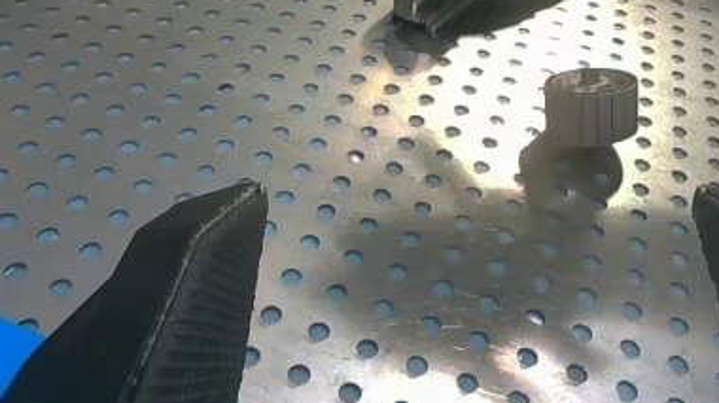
* **the small metal roller at (589,101)_width:** 35mm
* **sensor-to-small metal roller at (589,101) distance:** 278mm
